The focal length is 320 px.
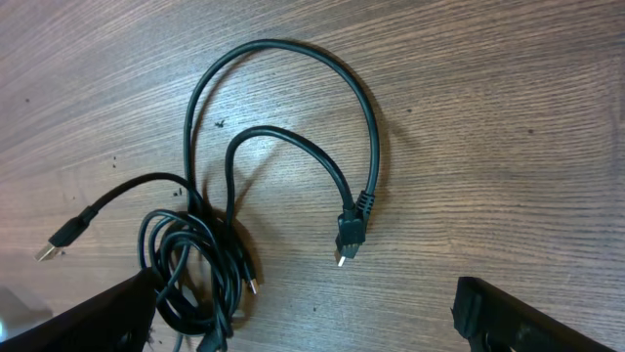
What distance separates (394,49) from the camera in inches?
7.18

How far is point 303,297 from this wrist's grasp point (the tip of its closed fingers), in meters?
0.16

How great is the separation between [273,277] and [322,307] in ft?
0.15

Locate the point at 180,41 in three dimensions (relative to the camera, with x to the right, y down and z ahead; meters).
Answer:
(-0.101, -0.105, 0.246)

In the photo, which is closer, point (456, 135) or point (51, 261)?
point (456, 135)

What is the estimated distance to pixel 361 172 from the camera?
206mm

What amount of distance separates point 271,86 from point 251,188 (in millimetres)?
78

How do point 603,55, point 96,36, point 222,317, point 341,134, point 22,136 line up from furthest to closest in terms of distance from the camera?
1. point 22,136
2. point 96,36
3. point 222,317
4. point 341,134
5. point 603,55

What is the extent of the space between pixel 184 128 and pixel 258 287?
14.4 cm

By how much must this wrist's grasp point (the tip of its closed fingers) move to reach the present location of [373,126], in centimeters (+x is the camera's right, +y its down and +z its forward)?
(3.9, -6.4, 9.8)

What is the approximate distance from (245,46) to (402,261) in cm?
18.1

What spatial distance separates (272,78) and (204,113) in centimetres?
6.8

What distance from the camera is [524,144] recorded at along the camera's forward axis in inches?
6.49

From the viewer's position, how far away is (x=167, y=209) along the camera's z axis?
0.958 feet

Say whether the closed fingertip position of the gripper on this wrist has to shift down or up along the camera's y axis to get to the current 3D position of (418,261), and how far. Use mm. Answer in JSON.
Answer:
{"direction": "down", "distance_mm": 20}

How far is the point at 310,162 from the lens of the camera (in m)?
0.22

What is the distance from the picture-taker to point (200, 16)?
234 millimetres

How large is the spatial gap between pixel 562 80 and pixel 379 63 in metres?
0.09

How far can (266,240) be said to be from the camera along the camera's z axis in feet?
0.82

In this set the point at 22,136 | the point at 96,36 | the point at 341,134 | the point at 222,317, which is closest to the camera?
the point at 341,134

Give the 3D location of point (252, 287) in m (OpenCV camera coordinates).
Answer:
(-0.047, 0.093, 0.261)

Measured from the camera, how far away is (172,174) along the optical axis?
0.26 metres

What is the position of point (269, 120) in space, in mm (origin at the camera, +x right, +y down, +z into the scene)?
(-29, -39, 227)

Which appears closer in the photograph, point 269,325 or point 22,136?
point 269,325

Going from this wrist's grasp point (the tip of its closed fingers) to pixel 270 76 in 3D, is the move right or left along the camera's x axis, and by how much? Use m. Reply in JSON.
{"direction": "left", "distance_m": 0.027}

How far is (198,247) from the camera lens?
0.25 metres

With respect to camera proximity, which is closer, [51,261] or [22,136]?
[22,136]
